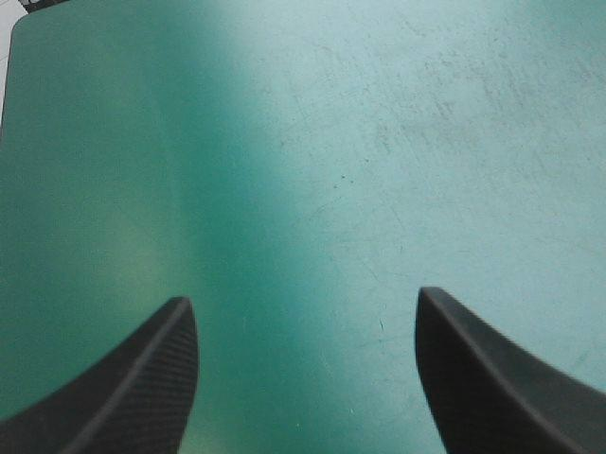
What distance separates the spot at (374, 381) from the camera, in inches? ~14 inches.
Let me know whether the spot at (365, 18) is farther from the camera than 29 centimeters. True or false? True.
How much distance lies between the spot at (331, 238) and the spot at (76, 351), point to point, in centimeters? ~25 centimeters.
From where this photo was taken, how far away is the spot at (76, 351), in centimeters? ~42 centimeters.
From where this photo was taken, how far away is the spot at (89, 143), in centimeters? ~54 centimeters.
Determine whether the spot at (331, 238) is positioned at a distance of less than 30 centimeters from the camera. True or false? False.
